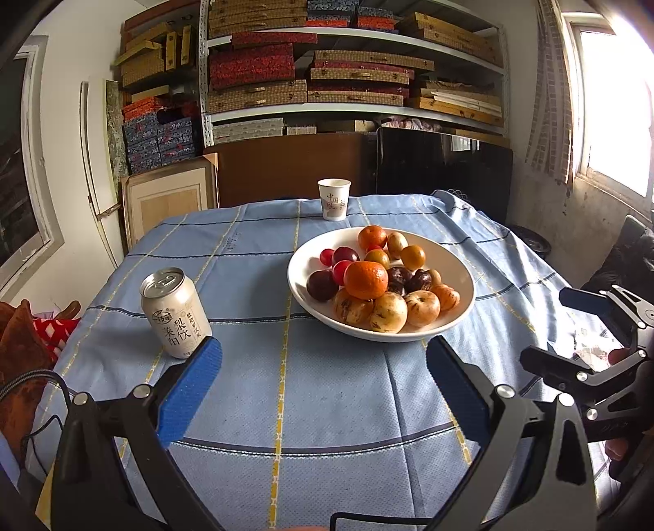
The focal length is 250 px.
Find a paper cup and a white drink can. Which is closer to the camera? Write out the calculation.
Paper cup: pixel (334, 199), depth ≈ 52.7 cm
White drink can: pixel (176, 313), depth ≈ 21.3 cm
Comparison: 21.3 < 52.7
Closer: white drink can
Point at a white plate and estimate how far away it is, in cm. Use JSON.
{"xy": [458, 270], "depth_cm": 33.7}
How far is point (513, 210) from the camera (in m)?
1.340
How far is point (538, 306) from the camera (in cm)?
28.6
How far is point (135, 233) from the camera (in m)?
1.195
